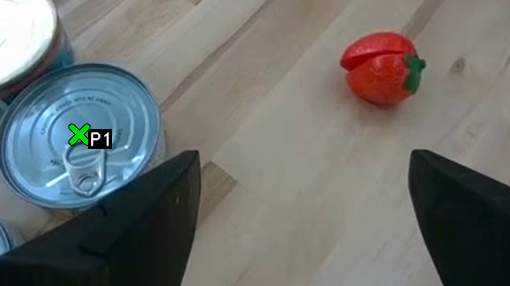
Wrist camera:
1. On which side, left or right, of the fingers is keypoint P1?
left
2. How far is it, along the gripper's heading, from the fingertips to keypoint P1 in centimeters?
11.2 cm in the pointing direction.
